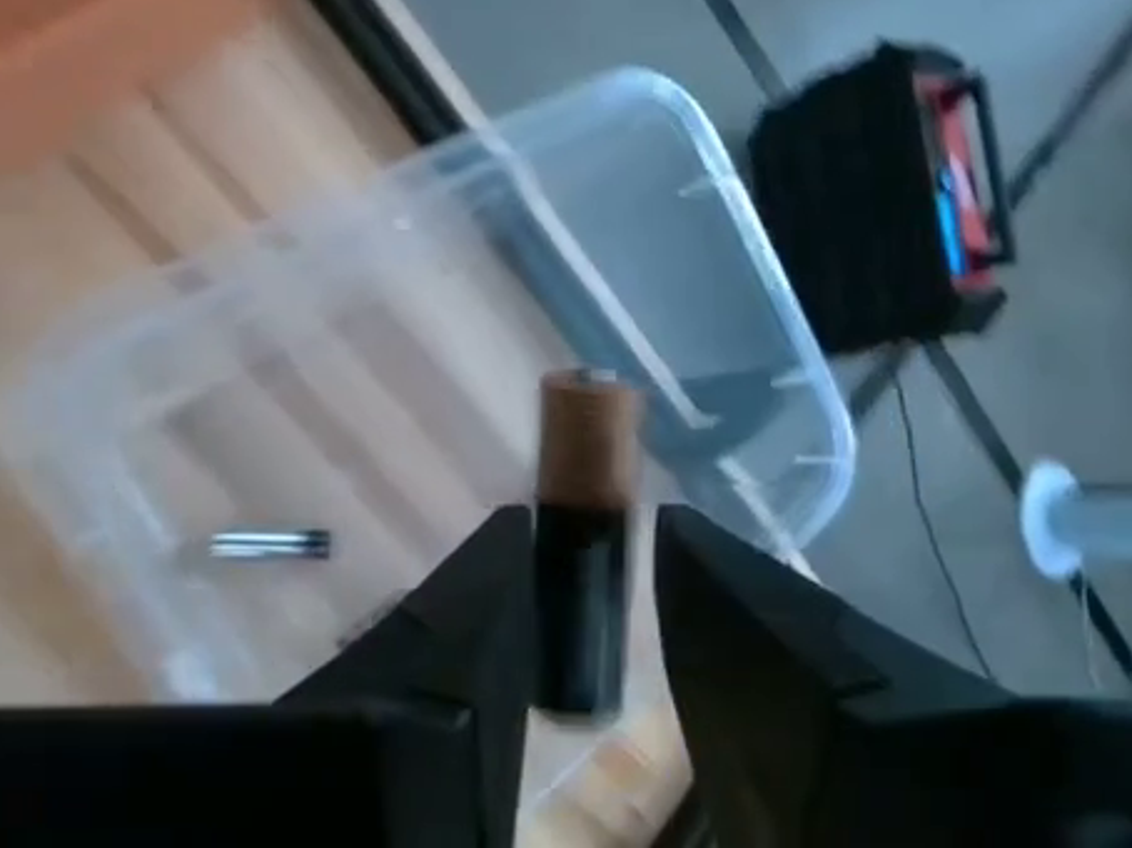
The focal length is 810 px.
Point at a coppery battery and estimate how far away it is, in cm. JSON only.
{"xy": [587, 495], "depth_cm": 10.5}
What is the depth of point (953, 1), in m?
2.233
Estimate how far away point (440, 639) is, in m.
0.068
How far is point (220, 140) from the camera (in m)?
0.367
